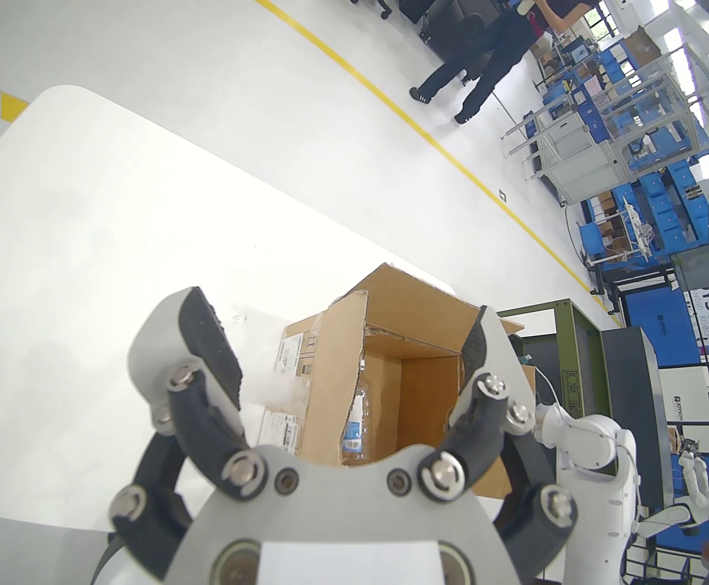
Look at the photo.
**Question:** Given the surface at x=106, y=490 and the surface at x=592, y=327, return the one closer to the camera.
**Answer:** The nearer to the camera, of the surface at x=106, y=490 and the surface at x=592, y=327, is the surface at x=106, y=490.

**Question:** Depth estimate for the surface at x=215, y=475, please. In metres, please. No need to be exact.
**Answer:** From the lens, the surface at x=215, y=475 is about 0.06 meters away.

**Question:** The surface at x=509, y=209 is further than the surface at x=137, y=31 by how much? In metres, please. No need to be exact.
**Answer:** The depth of the surface at x=509, y=209 minus the depth of the surface at x=137, y=31 comes out to 1.69 meters.

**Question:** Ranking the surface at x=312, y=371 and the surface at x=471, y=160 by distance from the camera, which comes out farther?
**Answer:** Looking at the surface at x=312, y=371 and the surface at x=471, y=160, the one further back is the surface at x=471, y=160.

